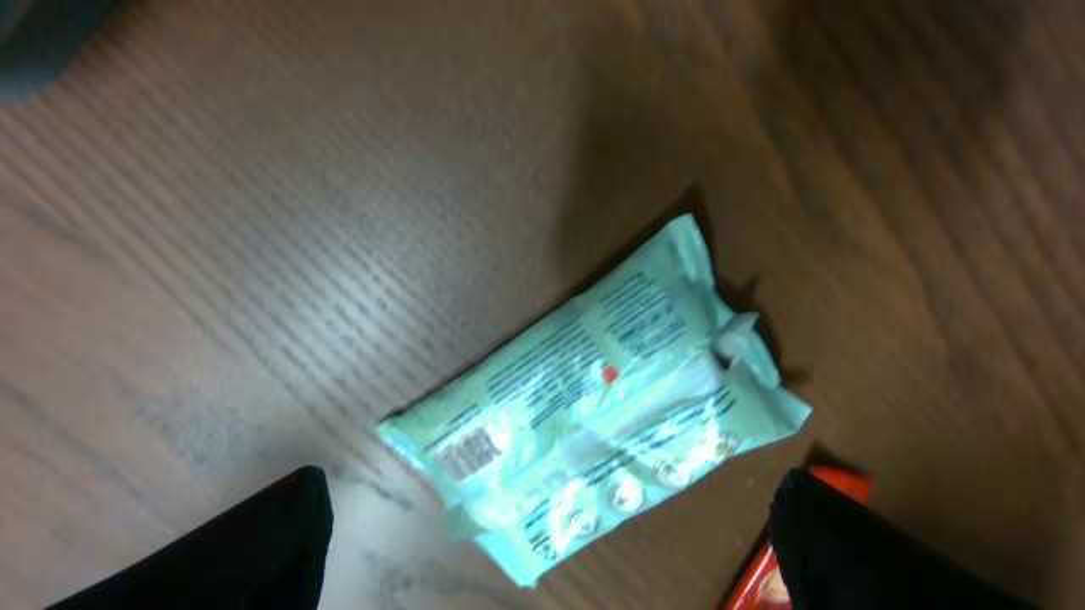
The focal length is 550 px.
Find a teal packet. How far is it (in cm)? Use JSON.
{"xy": [628, 392], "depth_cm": 18.4}
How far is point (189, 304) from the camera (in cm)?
19.8
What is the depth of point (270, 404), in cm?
20.7
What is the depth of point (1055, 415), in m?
0.21
